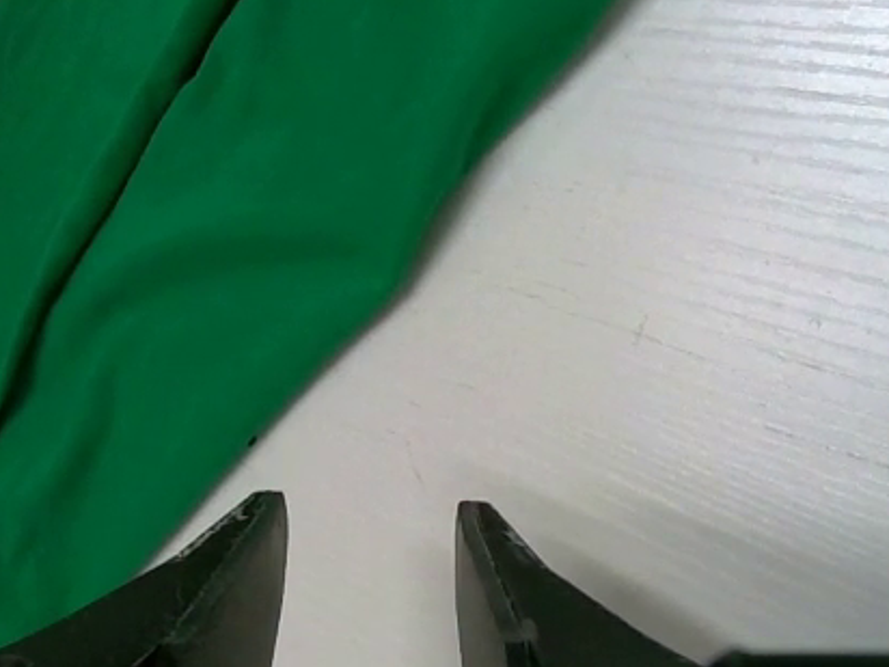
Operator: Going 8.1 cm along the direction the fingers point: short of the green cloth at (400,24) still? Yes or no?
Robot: Yes.
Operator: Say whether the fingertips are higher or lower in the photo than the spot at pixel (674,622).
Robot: Higher.
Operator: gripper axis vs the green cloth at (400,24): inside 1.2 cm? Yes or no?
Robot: No.
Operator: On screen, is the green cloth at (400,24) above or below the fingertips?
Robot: Above.
